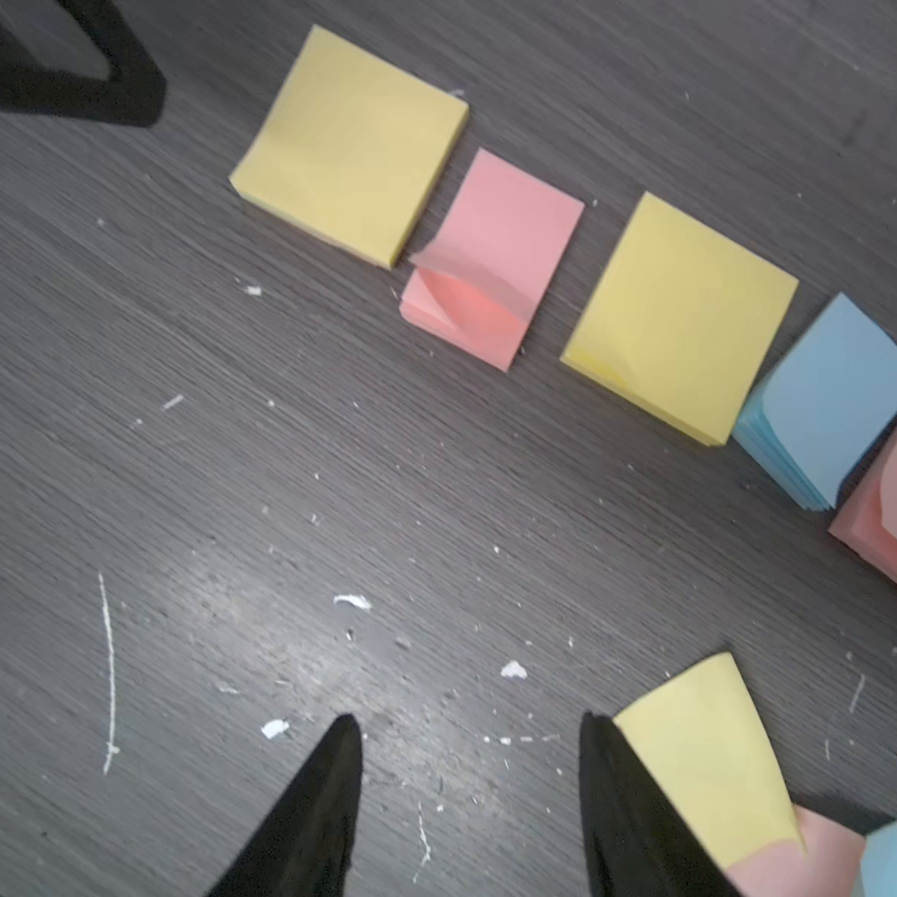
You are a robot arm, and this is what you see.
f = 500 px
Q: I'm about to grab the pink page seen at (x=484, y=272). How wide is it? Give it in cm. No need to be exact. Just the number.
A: 5
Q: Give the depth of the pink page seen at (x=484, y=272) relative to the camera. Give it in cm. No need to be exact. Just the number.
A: 21
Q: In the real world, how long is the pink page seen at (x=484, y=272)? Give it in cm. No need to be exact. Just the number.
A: 8
